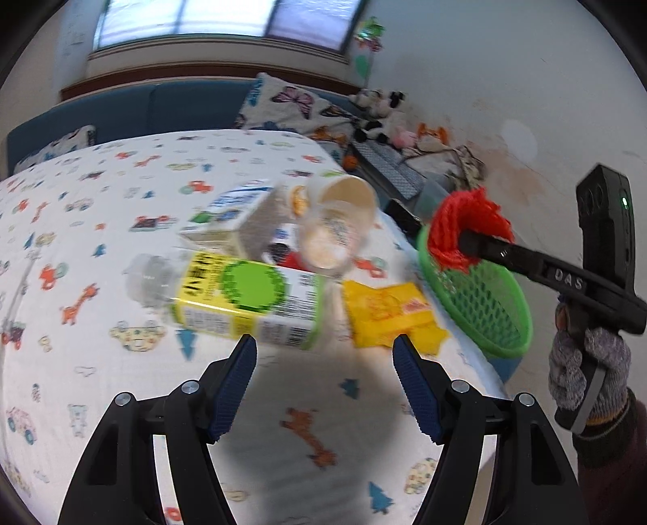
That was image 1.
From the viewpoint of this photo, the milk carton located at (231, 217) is 186 mm away.
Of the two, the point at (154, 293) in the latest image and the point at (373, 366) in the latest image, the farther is the point at (373, 366) in the latest image.
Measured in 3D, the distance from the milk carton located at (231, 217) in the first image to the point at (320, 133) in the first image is 1113 mm.
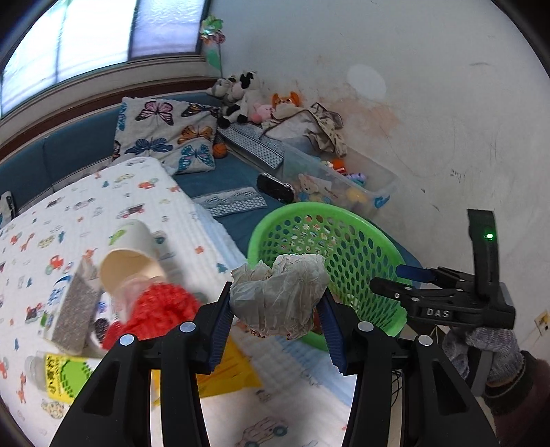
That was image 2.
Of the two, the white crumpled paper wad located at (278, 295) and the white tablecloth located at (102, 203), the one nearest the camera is the white crumpled paper wad.
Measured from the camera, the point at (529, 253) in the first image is 122 mm away.
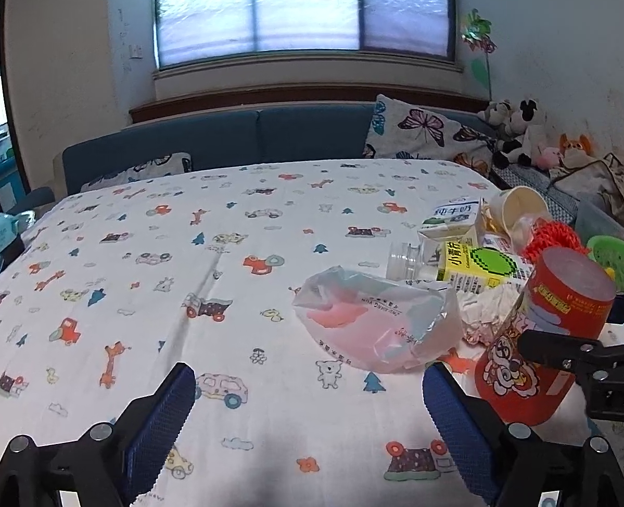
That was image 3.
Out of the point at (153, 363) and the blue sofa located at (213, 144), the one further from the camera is the blue sofa located at (213, 144).
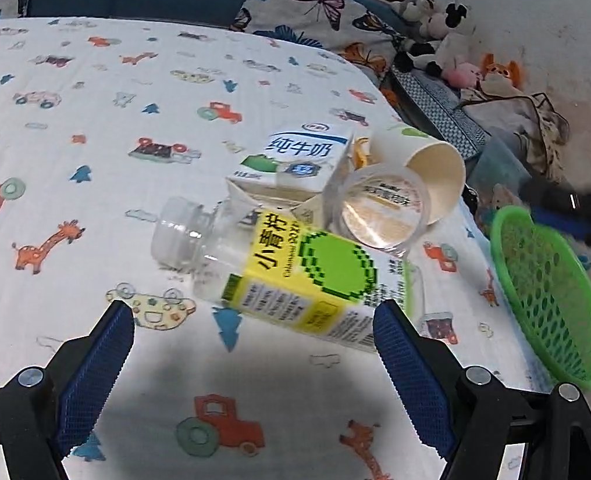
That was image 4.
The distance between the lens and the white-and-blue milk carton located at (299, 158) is 240 mm.
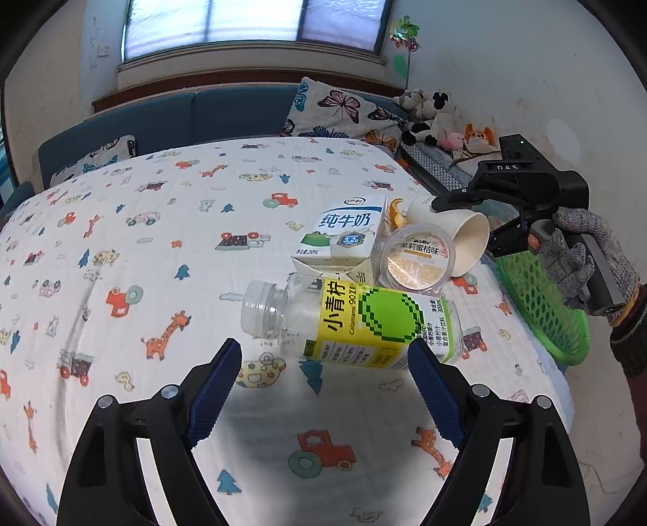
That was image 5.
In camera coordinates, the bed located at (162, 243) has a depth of 235 mm.
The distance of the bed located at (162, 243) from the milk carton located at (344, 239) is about 199 mm.
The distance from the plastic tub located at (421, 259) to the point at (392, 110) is 1324 mm.
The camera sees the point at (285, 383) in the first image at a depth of 172 mm.
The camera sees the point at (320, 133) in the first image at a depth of 1086 mm.
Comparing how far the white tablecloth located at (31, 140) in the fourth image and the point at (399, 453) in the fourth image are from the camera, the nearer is the point at (399, 453) in the fourth image.
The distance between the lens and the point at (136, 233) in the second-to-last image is 216 mm.
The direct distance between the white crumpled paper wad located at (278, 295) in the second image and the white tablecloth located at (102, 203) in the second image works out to 402 mm.
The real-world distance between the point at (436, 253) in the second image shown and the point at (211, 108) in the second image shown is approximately 1410 mm.
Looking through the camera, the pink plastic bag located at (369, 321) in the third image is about 232 mm away.
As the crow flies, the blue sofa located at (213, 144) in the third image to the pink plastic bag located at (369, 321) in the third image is 1304 mm.
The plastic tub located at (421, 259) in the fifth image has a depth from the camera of 207 mm.
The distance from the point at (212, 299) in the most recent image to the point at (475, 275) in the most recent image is 303 mm.
